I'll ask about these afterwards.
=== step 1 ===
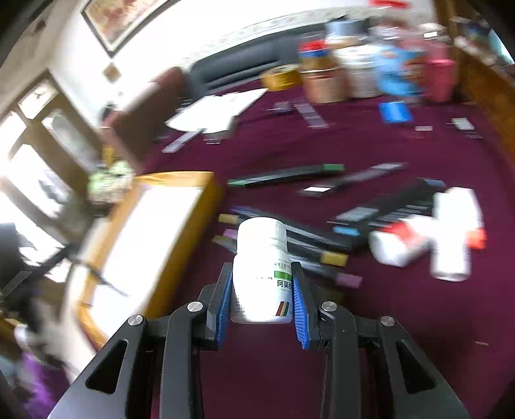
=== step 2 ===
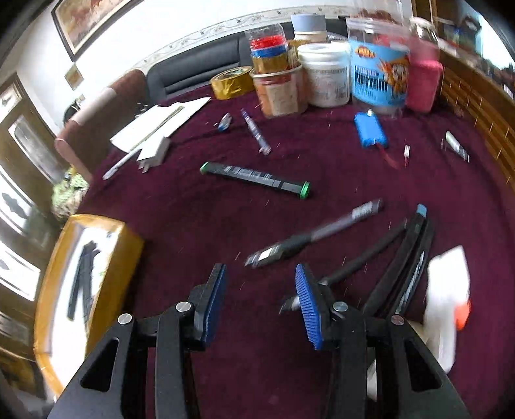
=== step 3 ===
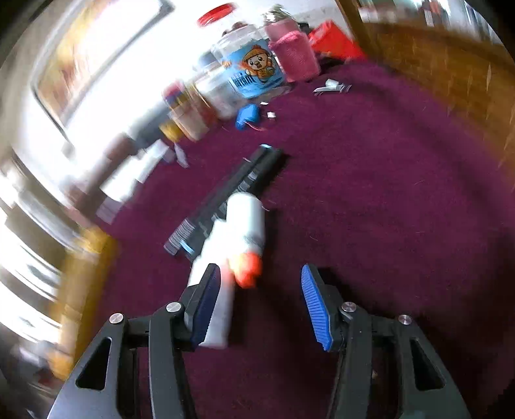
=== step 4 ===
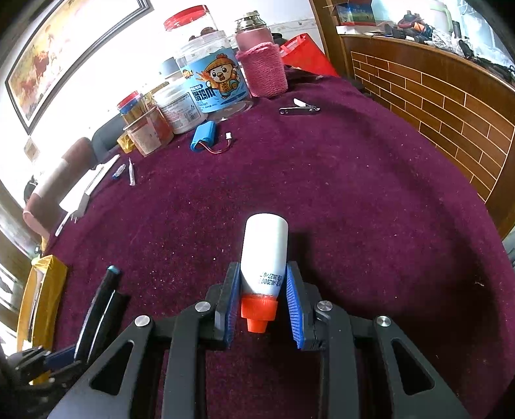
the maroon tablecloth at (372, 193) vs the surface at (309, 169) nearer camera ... the maroon tablecloth at (372, 193)
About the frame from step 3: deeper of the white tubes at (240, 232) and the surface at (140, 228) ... the surface at (140, 228)
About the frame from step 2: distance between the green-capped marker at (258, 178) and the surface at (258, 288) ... 12.2 cm
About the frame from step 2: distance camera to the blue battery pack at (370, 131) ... 22.5 cm
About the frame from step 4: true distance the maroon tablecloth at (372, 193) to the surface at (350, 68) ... 124.2 cm
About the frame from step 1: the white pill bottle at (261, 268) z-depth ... 9.6 cm
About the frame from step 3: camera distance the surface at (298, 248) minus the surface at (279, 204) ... -3.7 cm
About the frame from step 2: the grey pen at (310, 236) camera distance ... 18.0 cm
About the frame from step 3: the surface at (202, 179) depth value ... 29.0 cm
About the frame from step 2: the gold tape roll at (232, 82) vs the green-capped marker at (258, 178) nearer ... the green-capped marker
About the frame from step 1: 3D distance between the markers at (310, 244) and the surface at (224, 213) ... 13.3 cm
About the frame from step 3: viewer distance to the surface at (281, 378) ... 9.0 cm
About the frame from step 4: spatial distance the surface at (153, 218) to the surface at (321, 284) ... 19.5 cm
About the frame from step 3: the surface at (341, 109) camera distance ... 23.2 cm
